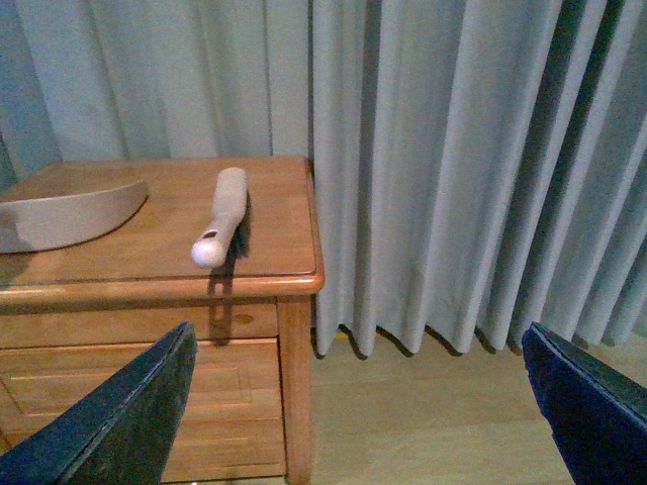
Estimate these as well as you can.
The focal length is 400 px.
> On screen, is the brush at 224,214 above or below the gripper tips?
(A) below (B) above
B
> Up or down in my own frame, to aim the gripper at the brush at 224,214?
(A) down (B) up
A
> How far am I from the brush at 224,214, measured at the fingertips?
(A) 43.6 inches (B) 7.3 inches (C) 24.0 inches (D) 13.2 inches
D
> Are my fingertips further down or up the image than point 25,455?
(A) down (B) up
B
